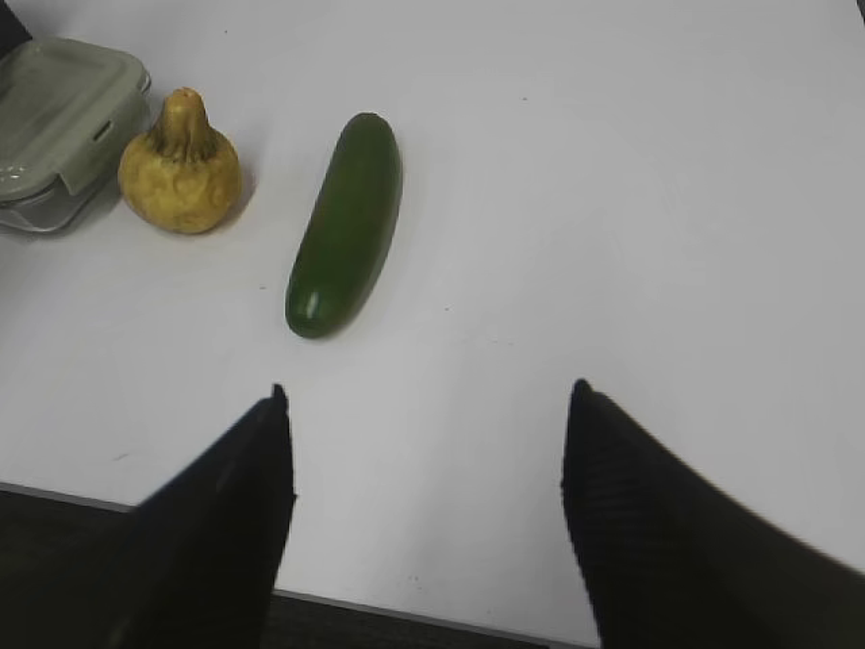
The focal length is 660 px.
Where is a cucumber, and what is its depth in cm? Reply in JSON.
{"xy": [353, 222], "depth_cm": 39.5}
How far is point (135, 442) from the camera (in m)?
0.351
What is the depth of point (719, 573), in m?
0.067
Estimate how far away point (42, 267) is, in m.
0.417
